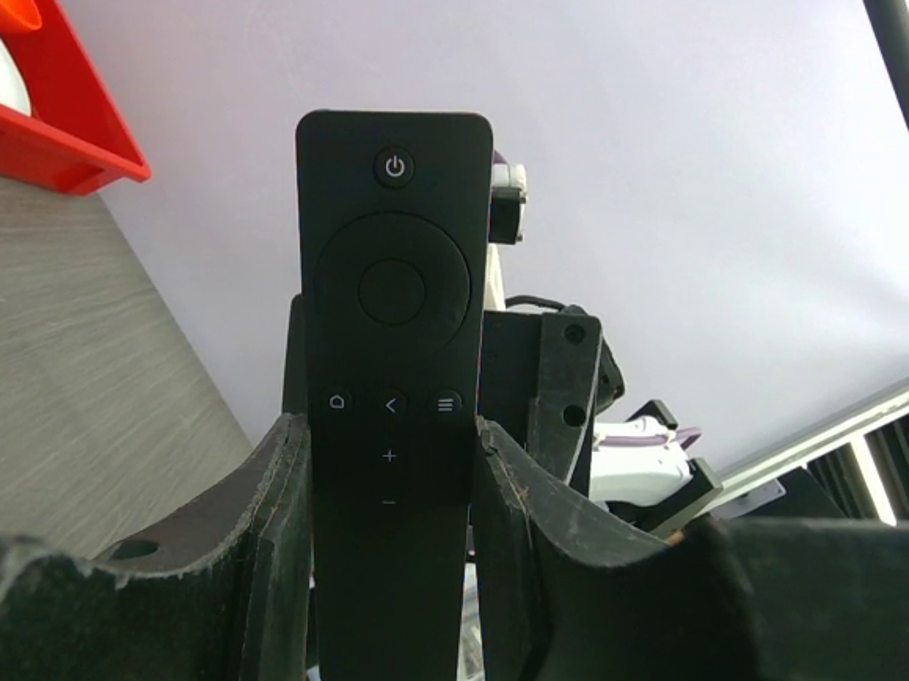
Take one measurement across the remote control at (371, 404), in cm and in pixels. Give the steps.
True span ≈ 3.6 cm
Opposite edges: (310, 404), (474, 404)
Apparent span = 474 - 310 = 164 px
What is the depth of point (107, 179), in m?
0.63
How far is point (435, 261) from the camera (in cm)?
12.5
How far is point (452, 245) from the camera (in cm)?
12.4
